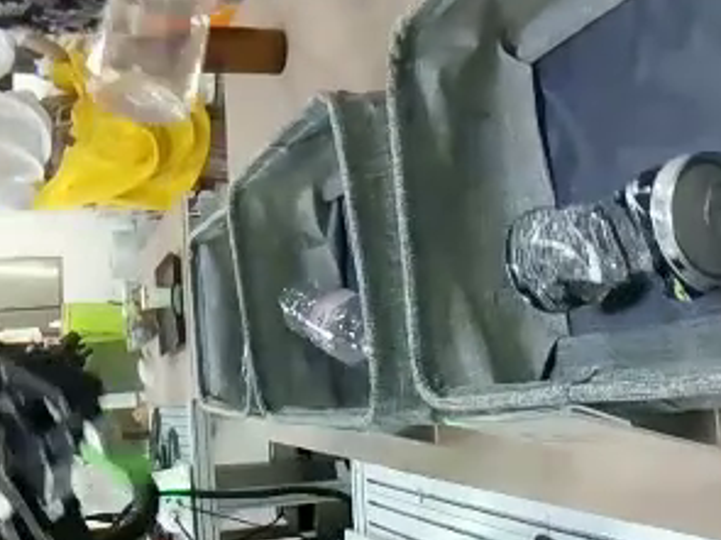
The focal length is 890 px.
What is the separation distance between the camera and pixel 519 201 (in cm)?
51.2

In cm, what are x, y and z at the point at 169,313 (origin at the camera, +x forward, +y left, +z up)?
(260.4, 56.9, -12.6)

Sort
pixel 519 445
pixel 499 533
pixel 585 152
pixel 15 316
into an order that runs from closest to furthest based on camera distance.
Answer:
pixel 585 152 < pixel 519 445 < pixel 499 533 < pixel 15 316

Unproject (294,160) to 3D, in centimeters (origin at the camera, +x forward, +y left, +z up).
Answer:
(74.5, 5.5, 9.4)

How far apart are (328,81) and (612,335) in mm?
506

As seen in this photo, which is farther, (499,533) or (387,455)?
(499,533)

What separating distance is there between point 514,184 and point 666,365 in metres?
0.16

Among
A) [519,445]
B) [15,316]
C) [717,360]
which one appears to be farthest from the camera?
[15,316]

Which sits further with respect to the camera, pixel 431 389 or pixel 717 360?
pixel 431 389

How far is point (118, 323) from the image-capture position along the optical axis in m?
5.83

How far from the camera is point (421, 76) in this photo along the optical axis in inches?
20.12

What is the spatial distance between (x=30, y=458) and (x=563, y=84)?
36.8 cm

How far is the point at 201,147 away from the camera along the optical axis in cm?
281.3

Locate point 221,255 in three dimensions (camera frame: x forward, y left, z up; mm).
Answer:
(1071, 169, 19)

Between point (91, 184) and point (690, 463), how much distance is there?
2524 mm

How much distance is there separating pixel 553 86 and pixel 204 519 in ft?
6.92

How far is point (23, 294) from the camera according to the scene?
5.76 metres

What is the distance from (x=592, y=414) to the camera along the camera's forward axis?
1.238ft

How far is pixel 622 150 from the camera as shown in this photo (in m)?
0.43

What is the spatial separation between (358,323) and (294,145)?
0.15 metres

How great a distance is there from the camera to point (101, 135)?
266.4cm

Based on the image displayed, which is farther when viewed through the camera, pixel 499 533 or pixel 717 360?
pixel 499 533

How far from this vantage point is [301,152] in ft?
2.38
